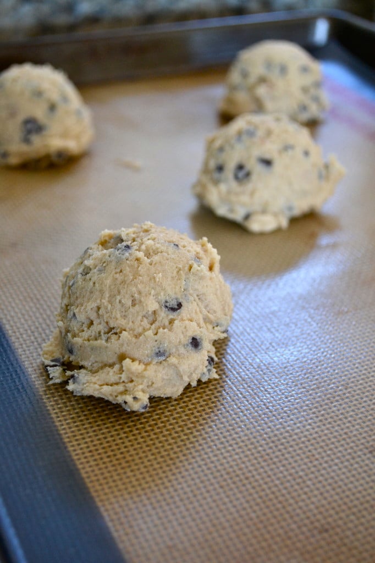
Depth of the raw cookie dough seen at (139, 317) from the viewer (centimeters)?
24.1 centimeters
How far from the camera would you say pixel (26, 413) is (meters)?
0.239 meters
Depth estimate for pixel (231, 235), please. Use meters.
0.317 meters
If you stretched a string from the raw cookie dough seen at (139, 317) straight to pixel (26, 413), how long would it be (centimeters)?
3.7 centimeters
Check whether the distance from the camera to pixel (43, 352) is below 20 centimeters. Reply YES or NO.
NO
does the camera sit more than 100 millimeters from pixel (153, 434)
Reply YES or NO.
YES
